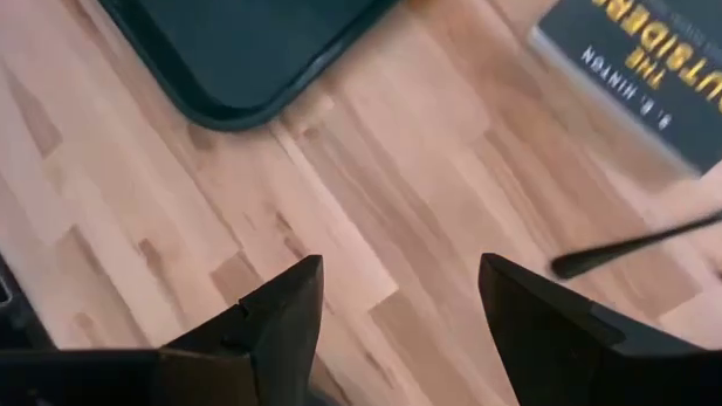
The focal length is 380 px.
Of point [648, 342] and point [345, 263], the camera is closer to point [648, 342].
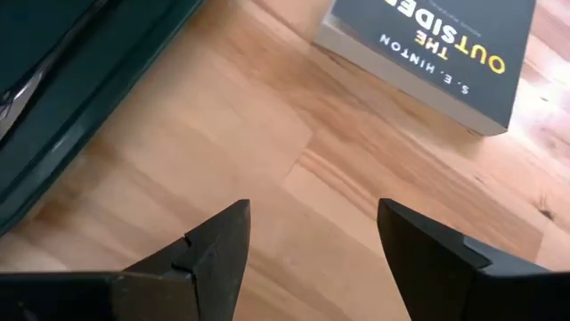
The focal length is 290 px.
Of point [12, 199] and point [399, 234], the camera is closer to point [399, 234].
